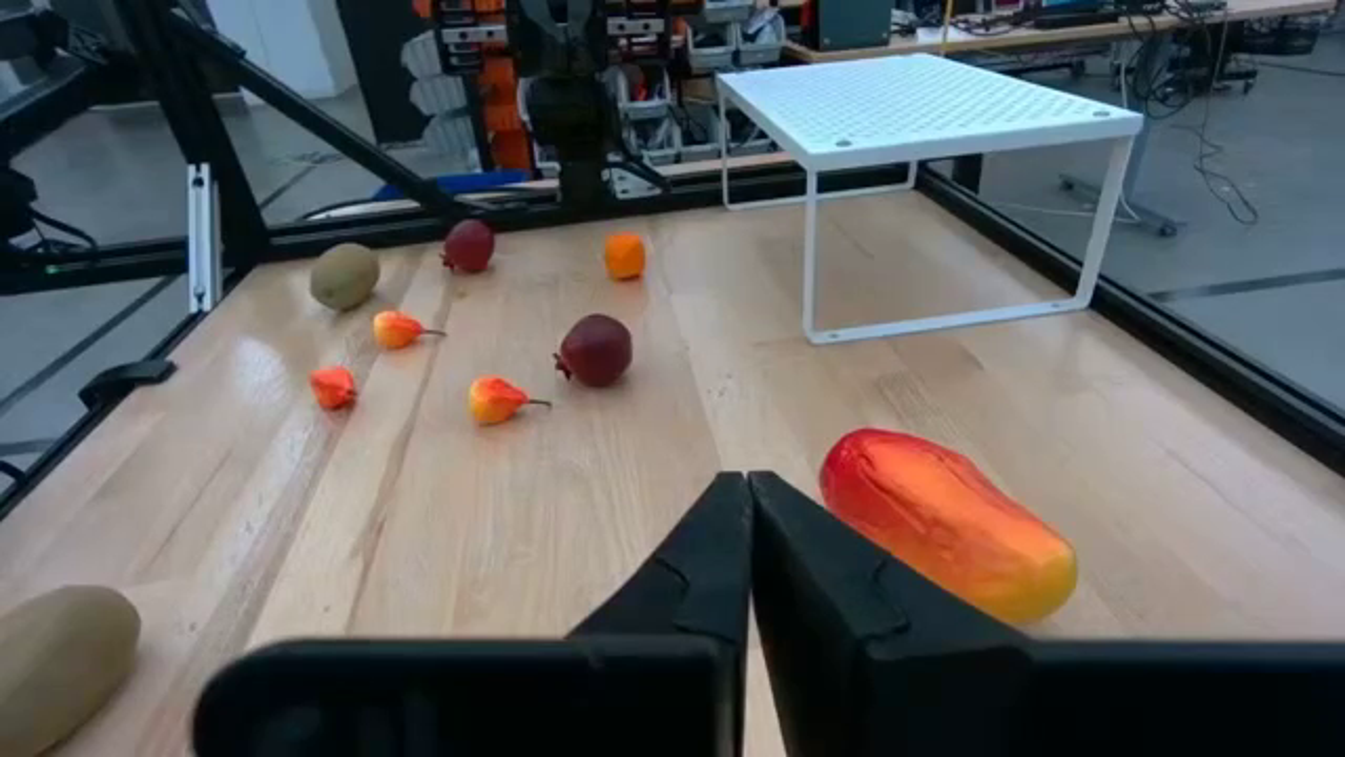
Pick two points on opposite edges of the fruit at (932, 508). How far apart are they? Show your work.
Physical span ≈ 11.1 cm
Endpoints: (836, 442), (1065, 599)
Span in pixels = √((1065 − 836)² + (599 − 442)²) = 278 px
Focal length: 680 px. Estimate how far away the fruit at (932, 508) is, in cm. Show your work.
Distance = focal length × physical span / span in pixels = 680 × 11.1 / 278 = 27.2 cm
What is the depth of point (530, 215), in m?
0.729
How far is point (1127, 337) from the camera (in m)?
0.461
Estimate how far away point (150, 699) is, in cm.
28.5
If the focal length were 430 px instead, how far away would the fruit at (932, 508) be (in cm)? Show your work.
Distance = focal length × physical span / span in pixels = 430 × 11.1 / 278 = 17.2 cm
